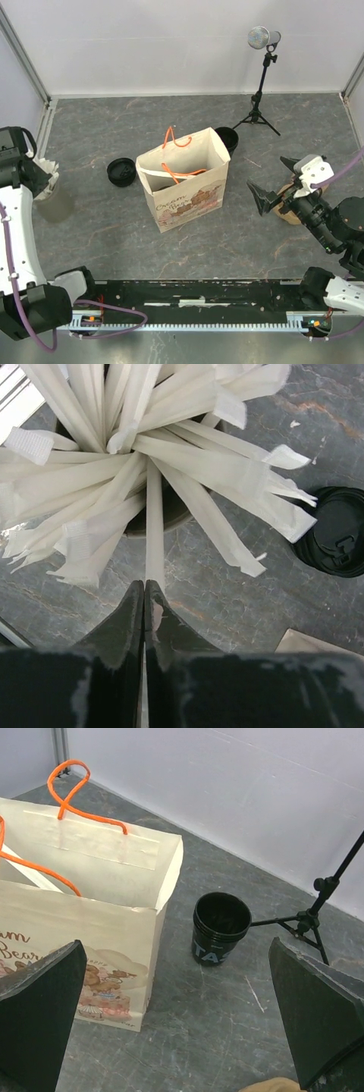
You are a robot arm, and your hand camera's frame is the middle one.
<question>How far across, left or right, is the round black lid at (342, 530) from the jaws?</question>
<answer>Right 20.9 cm</answer>
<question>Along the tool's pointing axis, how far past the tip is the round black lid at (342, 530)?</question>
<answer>15.0 cm</answer>
